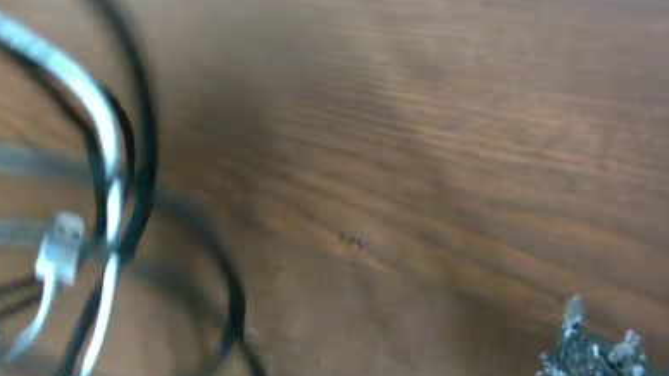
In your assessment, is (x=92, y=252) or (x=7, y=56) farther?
(x=7, y=56)

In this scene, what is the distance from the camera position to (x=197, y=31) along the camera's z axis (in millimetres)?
420

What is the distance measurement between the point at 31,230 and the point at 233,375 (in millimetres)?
181

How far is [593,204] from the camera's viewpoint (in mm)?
283

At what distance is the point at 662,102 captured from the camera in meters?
0.305

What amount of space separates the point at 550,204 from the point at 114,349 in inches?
9.28

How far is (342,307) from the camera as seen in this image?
0.279 meters

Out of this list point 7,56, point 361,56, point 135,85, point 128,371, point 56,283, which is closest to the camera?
point 128,371

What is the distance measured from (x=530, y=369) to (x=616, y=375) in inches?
6.99

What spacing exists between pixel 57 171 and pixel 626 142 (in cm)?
34.6

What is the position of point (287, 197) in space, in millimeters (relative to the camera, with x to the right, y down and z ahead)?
(-28, 5, 321)

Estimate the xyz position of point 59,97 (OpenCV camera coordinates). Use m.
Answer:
(-0.218, -0.072, 0.417)

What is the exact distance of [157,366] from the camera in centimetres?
28.0

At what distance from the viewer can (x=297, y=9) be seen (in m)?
0.408

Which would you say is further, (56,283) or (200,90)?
(200,90)

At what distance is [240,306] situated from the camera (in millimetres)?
290

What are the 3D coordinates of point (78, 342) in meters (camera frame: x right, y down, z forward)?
(-0.143, 0.087, 0.296)

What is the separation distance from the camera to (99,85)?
1.356 feet

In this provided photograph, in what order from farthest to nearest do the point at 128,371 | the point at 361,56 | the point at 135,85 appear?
the point at 135,85 > the point at 361,56 > the point at 128,371

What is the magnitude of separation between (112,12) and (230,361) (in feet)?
1.095

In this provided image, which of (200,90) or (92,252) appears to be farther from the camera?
(200,90)

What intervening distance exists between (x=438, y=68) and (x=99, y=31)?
28.8 cm

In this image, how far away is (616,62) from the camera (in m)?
0.324
